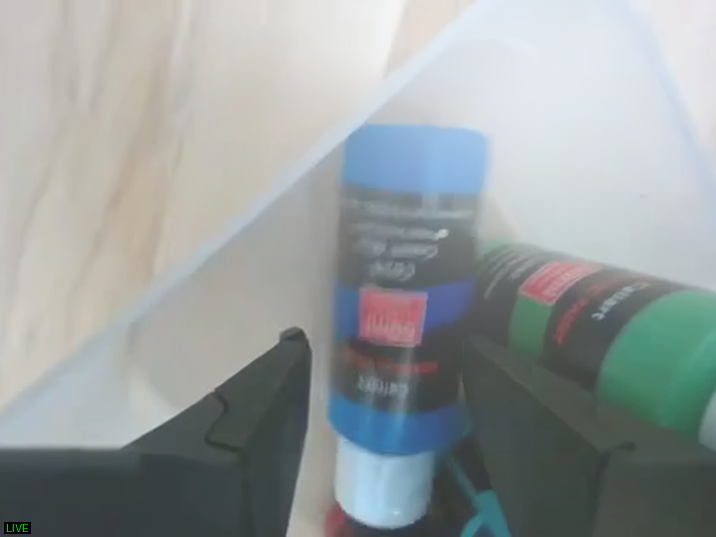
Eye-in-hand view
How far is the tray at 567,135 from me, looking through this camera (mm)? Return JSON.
{"result_mm": 104}

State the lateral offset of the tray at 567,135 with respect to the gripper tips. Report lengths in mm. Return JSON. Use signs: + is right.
{"right_mm": 37}

